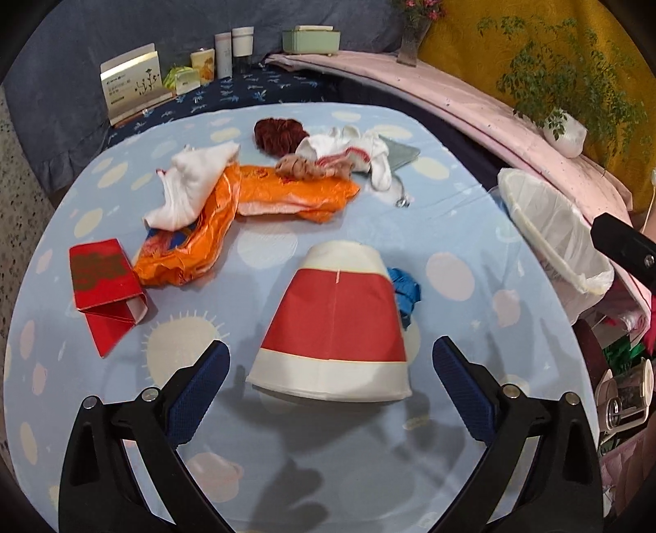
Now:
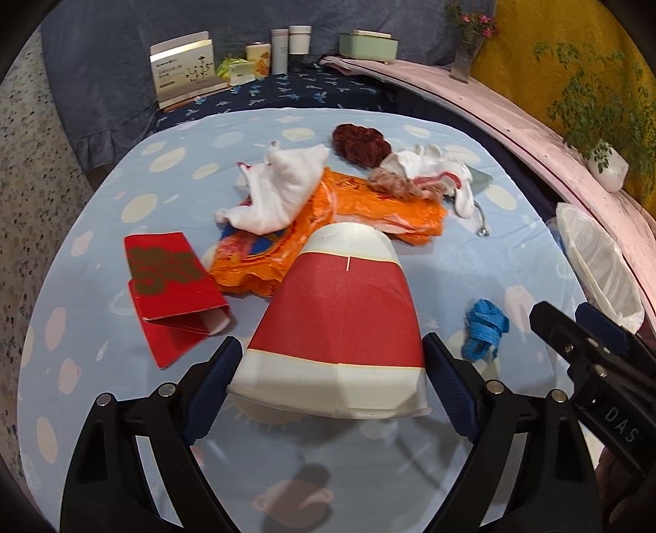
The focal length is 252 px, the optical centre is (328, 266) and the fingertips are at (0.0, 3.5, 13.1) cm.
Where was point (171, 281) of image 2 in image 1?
[100, 278]
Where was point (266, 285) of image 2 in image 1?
[176, 274]
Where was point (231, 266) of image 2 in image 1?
[151, 261]
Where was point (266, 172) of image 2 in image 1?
[178, 175]
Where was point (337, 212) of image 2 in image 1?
[238, 201]
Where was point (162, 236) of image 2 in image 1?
[100, 243]
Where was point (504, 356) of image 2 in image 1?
[427, 325]
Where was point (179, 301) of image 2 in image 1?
[105, 293]
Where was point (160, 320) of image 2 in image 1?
[89, 309]
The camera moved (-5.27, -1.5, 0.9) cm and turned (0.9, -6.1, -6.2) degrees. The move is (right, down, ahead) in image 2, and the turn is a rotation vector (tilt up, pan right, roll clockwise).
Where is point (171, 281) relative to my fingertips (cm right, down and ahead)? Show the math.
In image 1: (100, 278)
Lens distortion: too large to triangulate
Depth by eye ≈ 13.2 cm
Right of the camera ≈ -9.6 cm
Down from the camera ≈ 0.9 cm
Offset = (right, down, depth) - fingertips = (-9.6, 0.9, 13.2) - (0.0, 3.5, 13.1) = (-9.6, -2.6, 0.1) cm
Is that point where the fingertips would close? no
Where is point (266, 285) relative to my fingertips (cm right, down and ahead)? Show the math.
In image 1: (176, 274)
Lens distortion: too large to triangulate
Depth by eye ≈ 16.0 cm
Right of the camera = (x - centre x) · depth / focal length = (266 - 328) · 16.0 / 252 = -3.9 cm
Down from the camera = (y - centre y) · depth / focal length = (285 - 266) · 16.0 / 252 = 1.2 cm
Offset = (right, down, depth) - fingertips = (-3.9, 1.2, 16.0) - (0.0, 3.5, 13.1) = (-3.9, -2.3, 2.9) cm
Is that point where the fingertips would close? no
